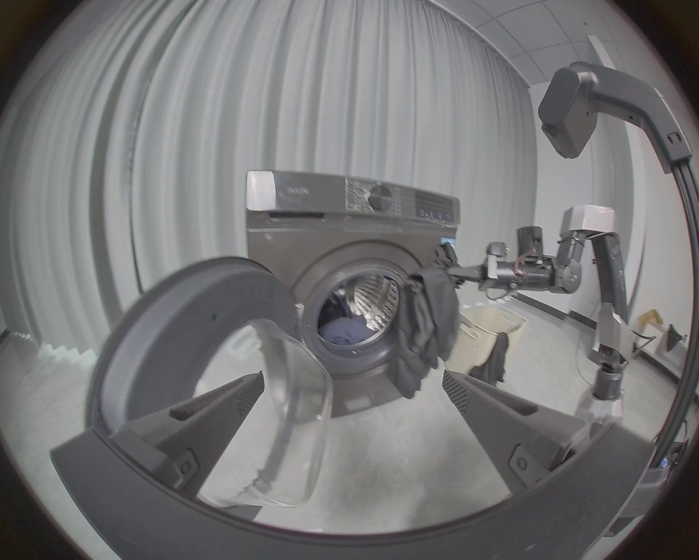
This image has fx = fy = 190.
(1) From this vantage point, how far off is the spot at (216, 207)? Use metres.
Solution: about 0.75 metres
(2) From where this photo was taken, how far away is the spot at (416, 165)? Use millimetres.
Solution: about 1009 millimetres
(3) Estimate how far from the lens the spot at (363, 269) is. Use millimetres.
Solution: about 474 millimetres
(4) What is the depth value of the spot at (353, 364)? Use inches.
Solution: about 22 inches
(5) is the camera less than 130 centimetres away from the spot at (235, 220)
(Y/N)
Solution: Y
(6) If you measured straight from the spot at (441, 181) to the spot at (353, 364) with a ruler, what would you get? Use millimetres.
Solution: about 1211 millimetres
